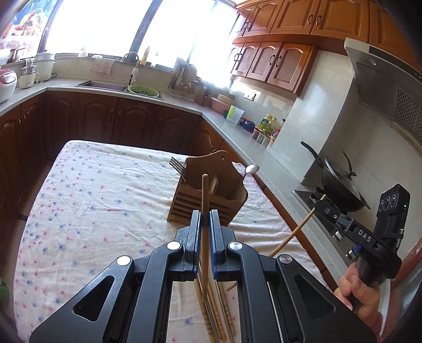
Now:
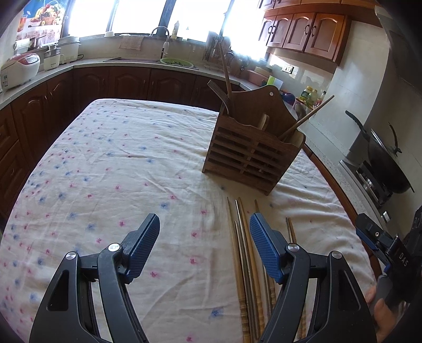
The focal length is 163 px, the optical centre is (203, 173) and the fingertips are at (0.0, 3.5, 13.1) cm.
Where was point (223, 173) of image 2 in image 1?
[183, 222]
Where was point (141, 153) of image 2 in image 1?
[118, 207]
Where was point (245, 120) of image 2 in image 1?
[199, 184]
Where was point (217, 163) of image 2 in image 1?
[178, 215]
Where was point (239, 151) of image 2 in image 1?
[195, 207]
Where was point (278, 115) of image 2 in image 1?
[227, 175]
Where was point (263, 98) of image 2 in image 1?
[215, 163]
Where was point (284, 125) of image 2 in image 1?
[232, 183]
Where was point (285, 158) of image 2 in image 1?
[231, 210]
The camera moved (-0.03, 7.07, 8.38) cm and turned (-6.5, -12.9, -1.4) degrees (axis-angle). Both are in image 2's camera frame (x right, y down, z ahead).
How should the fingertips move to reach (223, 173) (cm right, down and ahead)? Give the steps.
Same point in image 1: (183, 222)
Lens distortion: too large to triangulate
Estimated depth ≈ 29.6 cm
Right of the camera ≈ 3.8 cm
Down from the camera ≈ 0.0 cm
From the fingertips = (right, down, depth) − fingertips = (3.8, 0.0, 29.6) − (0.0, 3.5, 13.1) = (3.8, -3.5, 16.5) cm
Between the fingers? no
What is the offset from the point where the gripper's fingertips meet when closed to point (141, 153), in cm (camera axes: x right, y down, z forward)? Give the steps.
Same point in image 1: (118, 207)
Lens distortion: too large to triangulate
Estimated depth ≈ 29.2 cm
Right of the camera ≈ -11.6 cm
Down from the camera ≈ -3.7 cm
From the fingertips = (right, down, depth) − fingertips = (-11.6, -3.7, 29.2) − (0.0, 3.5, 13.1) = (-11.6, -7.2, 16.1) cm
Between the fingers? no
